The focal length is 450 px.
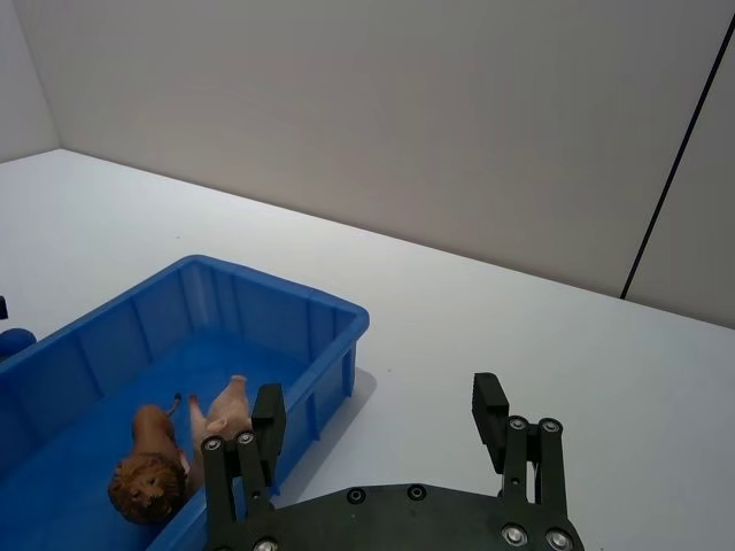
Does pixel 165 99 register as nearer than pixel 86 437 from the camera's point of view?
No

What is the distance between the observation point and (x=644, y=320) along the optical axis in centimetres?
43.6

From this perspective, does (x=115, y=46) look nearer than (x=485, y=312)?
No

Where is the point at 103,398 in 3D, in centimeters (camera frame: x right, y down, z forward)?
(-19.7, 9.2, 33.6)

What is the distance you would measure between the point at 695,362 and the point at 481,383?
0.33 meters

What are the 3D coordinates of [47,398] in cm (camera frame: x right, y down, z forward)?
(-21.2, 8.2, 29.9)

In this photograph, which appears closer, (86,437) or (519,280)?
(86,437)

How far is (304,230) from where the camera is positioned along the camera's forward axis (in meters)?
0.58

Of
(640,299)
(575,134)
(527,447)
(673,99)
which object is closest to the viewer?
(527,447)

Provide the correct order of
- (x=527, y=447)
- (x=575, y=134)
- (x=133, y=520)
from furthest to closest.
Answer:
1. (x=575, y=134)
2. (x=133, y=520)
3. (x=527, y=447)

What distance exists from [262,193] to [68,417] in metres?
0.40

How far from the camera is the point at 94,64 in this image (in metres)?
0.68

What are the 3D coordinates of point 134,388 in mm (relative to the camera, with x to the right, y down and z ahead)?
(-180, 88, 349)

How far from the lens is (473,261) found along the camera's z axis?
1.718 feet

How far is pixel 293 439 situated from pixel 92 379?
0.520 ft

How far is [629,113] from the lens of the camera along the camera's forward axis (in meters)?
0.40

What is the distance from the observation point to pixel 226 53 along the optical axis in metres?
0.56

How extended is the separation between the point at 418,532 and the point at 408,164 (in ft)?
1.52

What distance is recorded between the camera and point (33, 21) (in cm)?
69.3

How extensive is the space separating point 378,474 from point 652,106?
1.233ft

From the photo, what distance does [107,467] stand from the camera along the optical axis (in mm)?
296

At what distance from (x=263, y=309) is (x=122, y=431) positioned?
133 mm

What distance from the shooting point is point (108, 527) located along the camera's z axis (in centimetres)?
26.5
